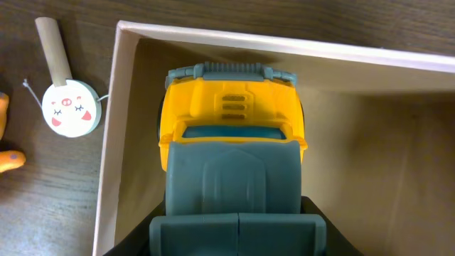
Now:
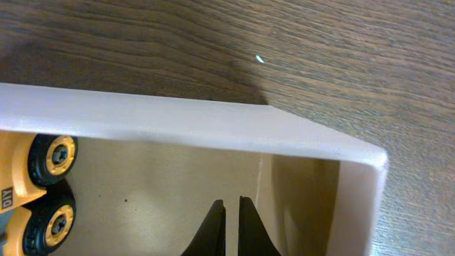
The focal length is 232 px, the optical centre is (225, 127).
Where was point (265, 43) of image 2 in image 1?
[387, 38]
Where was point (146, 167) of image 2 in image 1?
hidden
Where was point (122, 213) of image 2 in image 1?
hidden
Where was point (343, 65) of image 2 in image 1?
out of view
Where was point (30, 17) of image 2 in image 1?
[214, 26]
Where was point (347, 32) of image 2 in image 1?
out of view
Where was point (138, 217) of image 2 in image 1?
hidden
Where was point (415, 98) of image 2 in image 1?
out of view
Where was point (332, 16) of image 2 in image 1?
[444, 14]
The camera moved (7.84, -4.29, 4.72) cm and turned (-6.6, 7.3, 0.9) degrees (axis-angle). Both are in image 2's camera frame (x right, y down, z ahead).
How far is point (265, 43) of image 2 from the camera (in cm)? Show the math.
Same point in image 1: (387, 38)
Lens distortion: small
Corrected for the turn = (387, 38) rotated by (6.6, -7.3, -0.9) degrees = (352, 12)
Shift in x = 352 - 265 = 87 px
Pixels from centre = 352 - 225 = 127 px
Depth = (focal length * move right - pixels from centre * move ahead) / shift = (232 * 7.84 - 127 * 4.72) / 87 = (1818.88 - 599.44) / 87 = 1219.44 / 87 = 14.0 cm
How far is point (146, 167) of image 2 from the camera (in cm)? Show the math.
Same point in image 1: hidden, so can't triangulate
Estimated depth: about 14.3 cm
